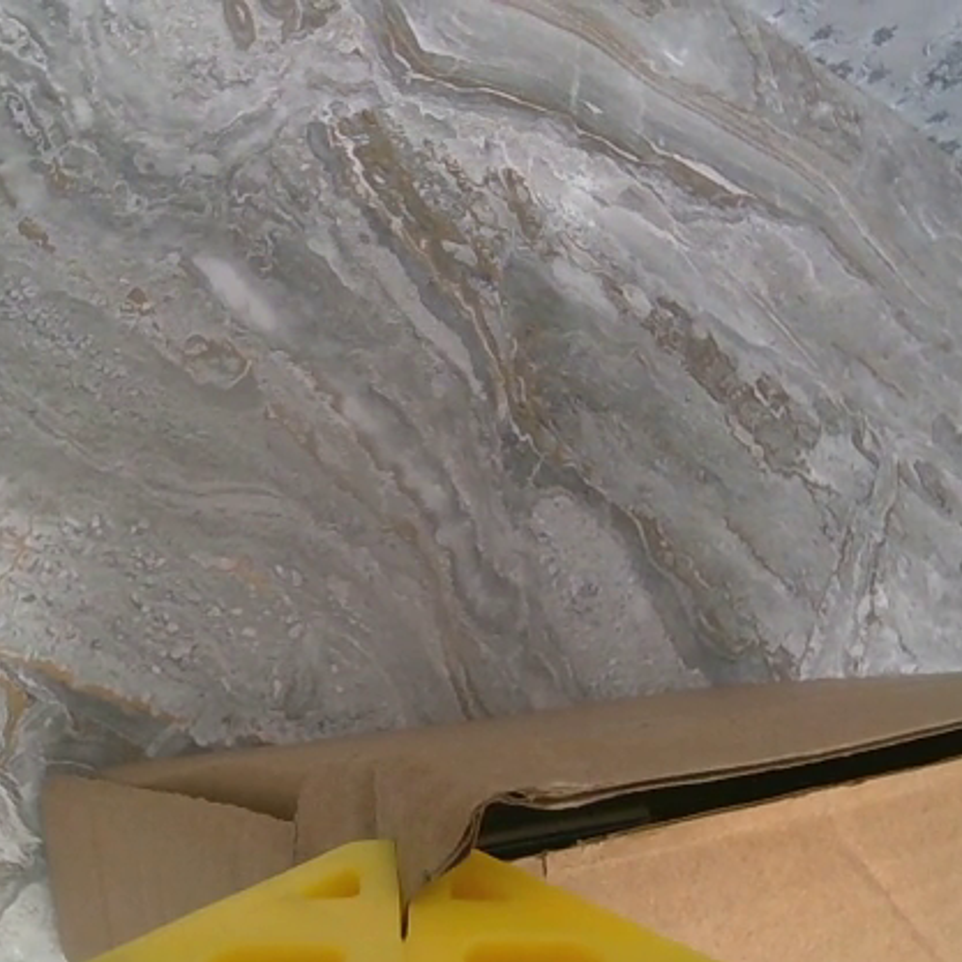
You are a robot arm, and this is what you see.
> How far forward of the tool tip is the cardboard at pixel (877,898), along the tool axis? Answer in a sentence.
The fingertips would draw level with the cardboard at pixel (877,898) after a forward move of 43 millimeters.
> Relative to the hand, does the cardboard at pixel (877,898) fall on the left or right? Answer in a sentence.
The cardboard at pixel (877,898) is positioned to the gripper's right.
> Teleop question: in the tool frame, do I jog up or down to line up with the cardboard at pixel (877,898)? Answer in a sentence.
In the tool frame, the vertical direction toward the cardboard at pixel (877,898) is down.
